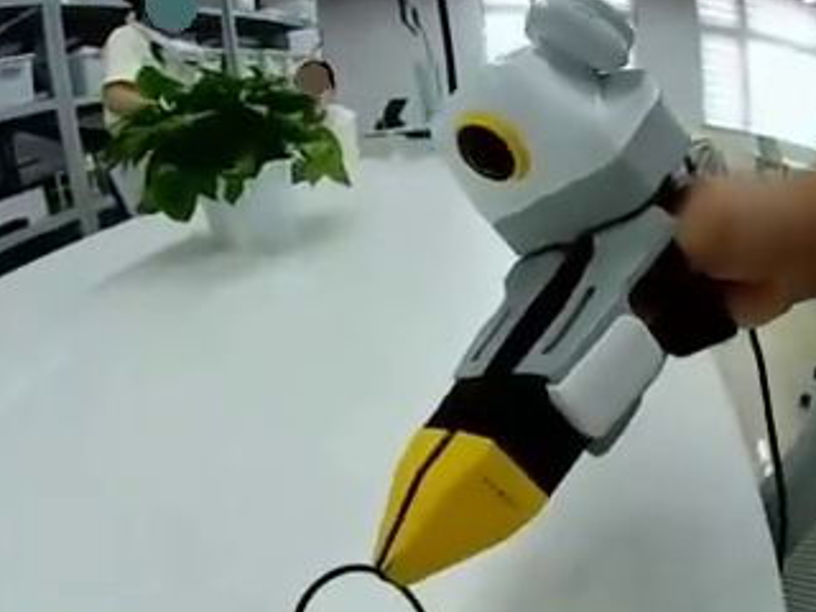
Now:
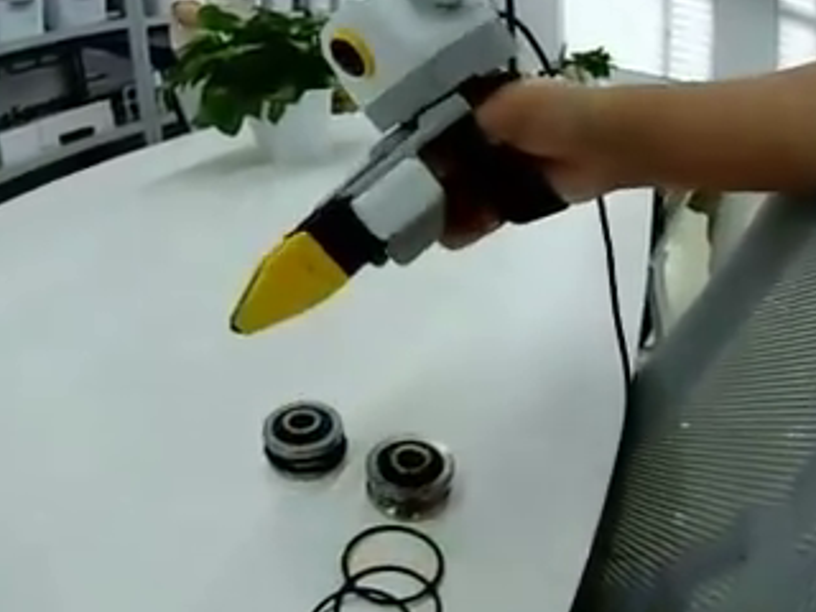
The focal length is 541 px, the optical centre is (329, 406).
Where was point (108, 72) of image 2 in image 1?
[40, 157]
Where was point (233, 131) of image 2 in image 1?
[185, 215]
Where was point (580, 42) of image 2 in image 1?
hidden
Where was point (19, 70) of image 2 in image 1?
out of view
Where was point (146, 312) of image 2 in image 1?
[121, 488]
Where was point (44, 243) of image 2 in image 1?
out of view
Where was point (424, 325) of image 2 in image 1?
hidden
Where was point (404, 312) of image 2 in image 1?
hidden
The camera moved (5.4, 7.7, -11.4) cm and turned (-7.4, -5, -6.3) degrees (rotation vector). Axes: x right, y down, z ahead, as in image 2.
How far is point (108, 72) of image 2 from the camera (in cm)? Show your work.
Match in image 1: (40, 157)
Lens distortion: too large to triangulate
Depth ≈ 239.5 cm
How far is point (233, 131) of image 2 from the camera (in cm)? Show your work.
Match in image 1: (185, 215)
Lens distortion: too large to triangulate
Depth ≈ 83.4 cm
